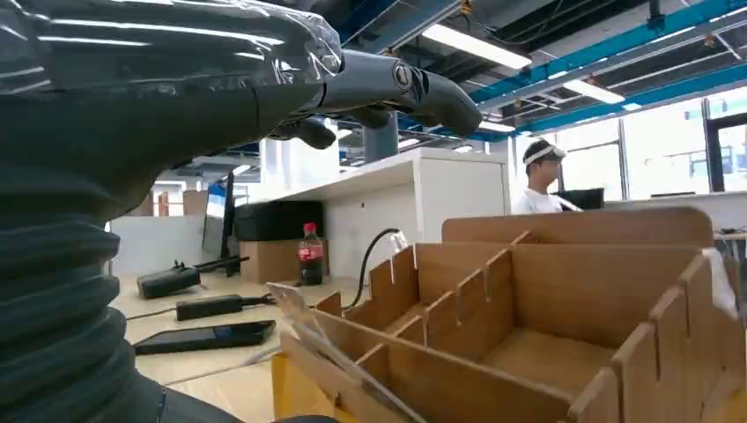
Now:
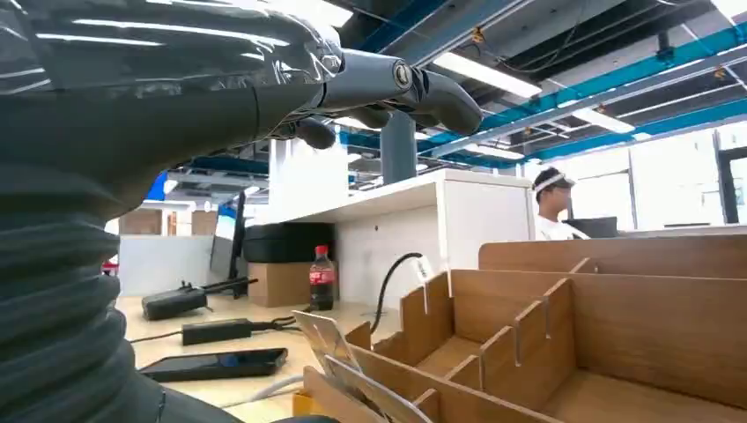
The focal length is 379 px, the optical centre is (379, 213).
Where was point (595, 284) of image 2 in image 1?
[529, 253]
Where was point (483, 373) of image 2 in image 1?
[427, 330]
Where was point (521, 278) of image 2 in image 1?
[472, 249]
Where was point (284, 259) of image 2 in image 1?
[274, 237]
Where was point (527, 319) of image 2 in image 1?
[468, 285]
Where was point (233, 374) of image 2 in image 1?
[225, 345]
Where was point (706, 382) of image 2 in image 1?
[609, 332]
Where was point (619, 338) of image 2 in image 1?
[548, 299]
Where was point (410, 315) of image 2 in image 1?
[377, 285]
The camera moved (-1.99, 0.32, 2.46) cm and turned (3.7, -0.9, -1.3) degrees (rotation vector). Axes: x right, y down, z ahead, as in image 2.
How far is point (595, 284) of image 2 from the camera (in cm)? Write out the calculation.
Same point in image 1: (529, 253)
Lens distortion: small
With the camera's turn undone = (529, 253) rotated by (-3.7, 0.9, 1.3) degrees = (536, 282)
Shift in x = 536 - 595 = -59 px
Pixels from centre = 536 - 379 = 157 px
Depth = (focal length * move right - pixels from centre * move ahead) / shift = (379 * (-1.99) - 157 * 2.46) / (-59) = (-754.21 - 386.22) / (-59) = -1140.43 / (-59) = 19.3 cm
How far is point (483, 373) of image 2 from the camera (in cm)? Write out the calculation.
Same point in image 1: (427, 330)
Lens distortion: small
With the camera's turn undone = (427, 330) rotated by (-3.7, 0.9, 1.3) degrees = (431, 359)
Shift in x = 431 - 483 = -52 px
Pixels from centre = 431 - 379 = 52 px
Depth = (focal length * move right - pixels from centre * move ahead) / shift = (379 * (-1.99) - 52 * 2.46) / (-52) = (-754.21 - 127.92) / (-52) = -882.13 / (-52) = 17.0 cm
